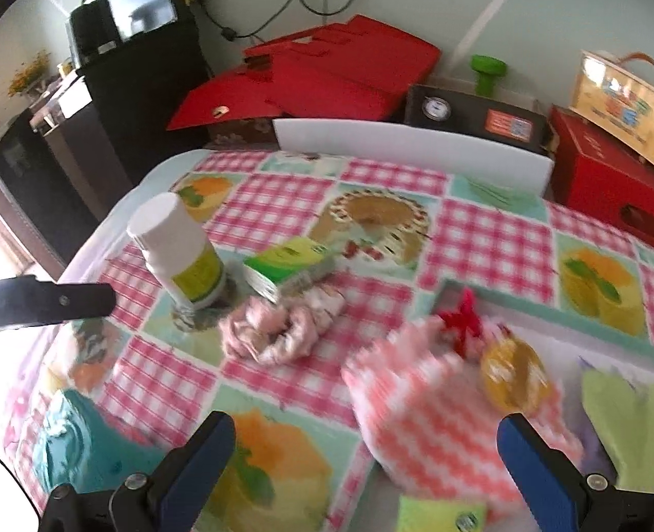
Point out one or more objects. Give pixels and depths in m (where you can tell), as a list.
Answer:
- white tray [630, 341]: 0.154 m
- red bow [463, 317]: 0.196 m
- light green cloth [645, 432]

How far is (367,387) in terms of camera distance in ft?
0.46

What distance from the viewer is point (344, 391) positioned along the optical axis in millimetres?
202

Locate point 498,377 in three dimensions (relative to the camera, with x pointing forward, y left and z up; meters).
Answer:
(0.152, -0.098, -0.061)

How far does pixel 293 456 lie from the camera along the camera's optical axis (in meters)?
0.18

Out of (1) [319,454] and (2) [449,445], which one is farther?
(1) [319,454]

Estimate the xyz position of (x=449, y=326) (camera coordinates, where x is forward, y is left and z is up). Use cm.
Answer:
(19.6, -8.2, -3.9)

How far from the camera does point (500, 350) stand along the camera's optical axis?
6.46 inches

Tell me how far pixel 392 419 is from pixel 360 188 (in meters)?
0.27

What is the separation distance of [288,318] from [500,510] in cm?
19.3

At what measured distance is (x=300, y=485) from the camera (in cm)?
16.3

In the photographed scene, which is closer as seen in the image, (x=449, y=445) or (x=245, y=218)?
(x=449, y=445)

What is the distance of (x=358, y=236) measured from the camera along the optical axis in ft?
0.98

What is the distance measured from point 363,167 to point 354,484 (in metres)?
0.33

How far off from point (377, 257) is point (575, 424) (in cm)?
21.5

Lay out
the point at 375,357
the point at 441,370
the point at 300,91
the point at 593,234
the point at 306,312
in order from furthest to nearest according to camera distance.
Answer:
the point at 300,91 > the point at 593,234 > the point at 306,312 > the point at 375,357 > the point at 441,370

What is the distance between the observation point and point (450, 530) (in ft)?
0.34

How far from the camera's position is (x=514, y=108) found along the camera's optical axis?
31.0 centimetres
